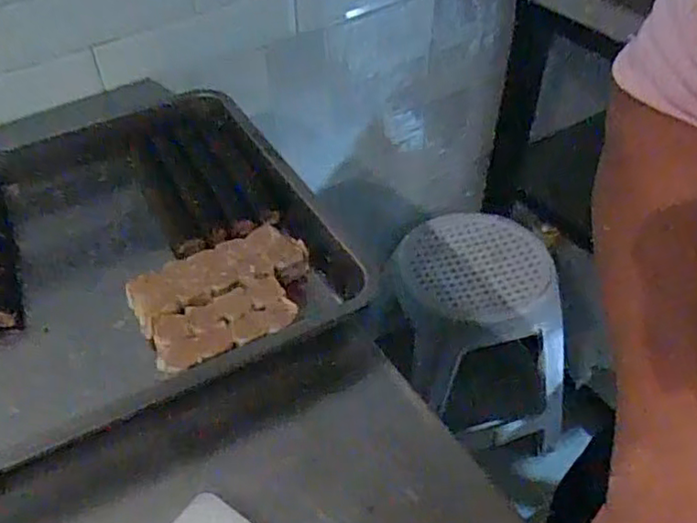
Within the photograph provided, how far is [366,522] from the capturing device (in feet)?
1.417

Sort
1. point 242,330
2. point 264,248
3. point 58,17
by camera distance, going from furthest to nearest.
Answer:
1. point 58,17
2. point 264,248
3. point 242,330

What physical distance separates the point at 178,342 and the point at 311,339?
0.347 ft

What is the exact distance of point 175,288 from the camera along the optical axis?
524 mm

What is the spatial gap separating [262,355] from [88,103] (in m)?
0.557

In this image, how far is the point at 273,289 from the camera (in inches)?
20.91

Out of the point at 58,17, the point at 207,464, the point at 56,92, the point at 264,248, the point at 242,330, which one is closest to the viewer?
the point at 207,464

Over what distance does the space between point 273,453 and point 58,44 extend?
0.612 m

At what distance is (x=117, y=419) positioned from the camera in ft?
1.493

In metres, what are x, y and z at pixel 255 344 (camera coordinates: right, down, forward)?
(-0.073, 0.065, 0.484)

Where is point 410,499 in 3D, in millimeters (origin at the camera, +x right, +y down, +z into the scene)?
(44, 170, 443)

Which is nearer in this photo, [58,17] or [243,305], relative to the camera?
[243,305]

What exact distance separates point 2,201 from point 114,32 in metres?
0.280

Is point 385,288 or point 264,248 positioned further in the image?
point 264,248

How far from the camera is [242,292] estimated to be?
52.7 cm

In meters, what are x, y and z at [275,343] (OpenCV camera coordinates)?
(-0.058, 0.065, 0.486)

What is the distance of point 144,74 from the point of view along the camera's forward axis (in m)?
0.851

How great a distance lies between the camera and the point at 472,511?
43.2cm

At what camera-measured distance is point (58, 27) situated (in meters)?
0.763

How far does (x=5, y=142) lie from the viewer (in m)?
0.840

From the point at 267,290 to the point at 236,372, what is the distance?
0.265 ft

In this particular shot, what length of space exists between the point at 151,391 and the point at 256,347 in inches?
3.45

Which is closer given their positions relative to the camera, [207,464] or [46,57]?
[207,464]
